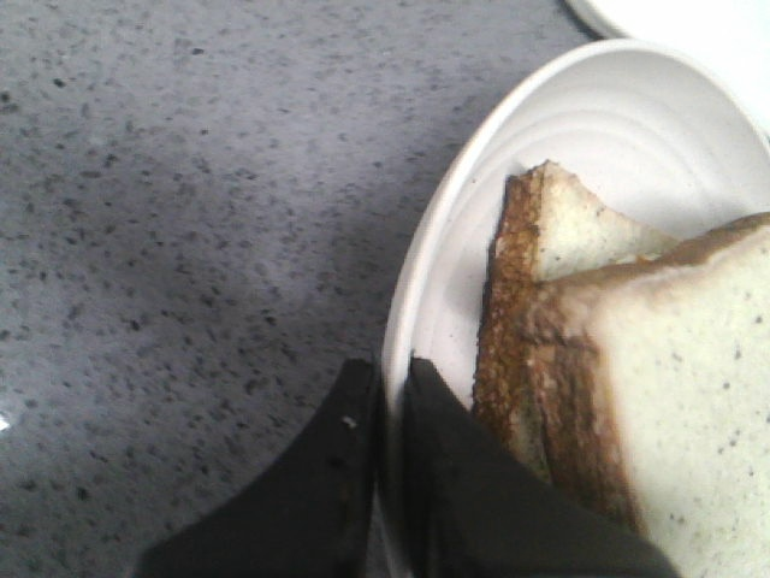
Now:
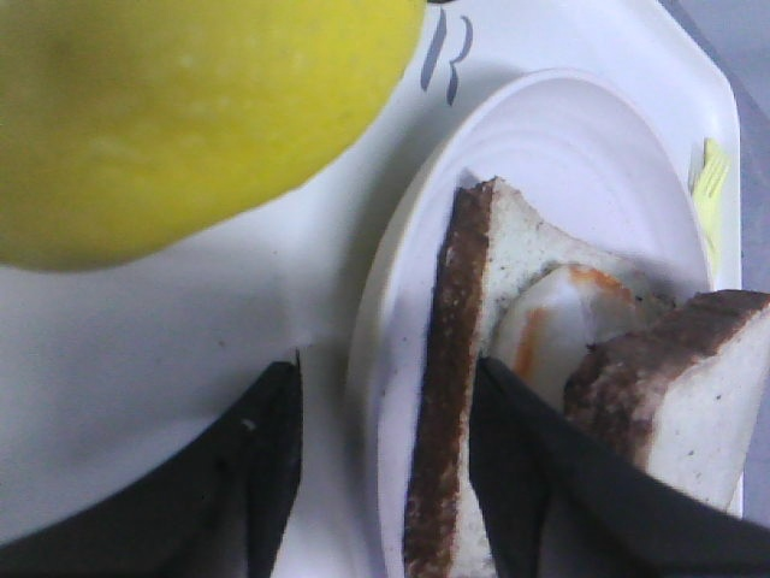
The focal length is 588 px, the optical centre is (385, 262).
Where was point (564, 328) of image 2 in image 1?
out of view
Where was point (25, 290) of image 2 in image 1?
out of view
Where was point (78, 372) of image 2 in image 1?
out of view
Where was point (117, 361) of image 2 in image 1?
out of view
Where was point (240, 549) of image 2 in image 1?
on the gripper
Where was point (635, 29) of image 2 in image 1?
out of view
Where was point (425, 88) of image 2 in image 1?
out of view
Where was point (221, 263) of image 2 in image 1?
out of view
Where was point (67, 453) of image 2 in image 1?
out of view
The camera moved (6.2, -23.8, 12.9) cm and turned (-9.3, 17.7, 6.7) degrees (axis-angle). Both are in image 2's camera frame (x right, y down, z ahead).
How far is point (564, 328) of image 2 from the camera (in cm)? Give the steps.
In image 1: out of view, so can't triangulate
Depth ≈ 15.5 cm
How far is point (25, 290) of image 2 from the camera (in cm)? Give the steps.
In image 1: out of view, so can't triangulate
Depth ≈ 10.3 cm
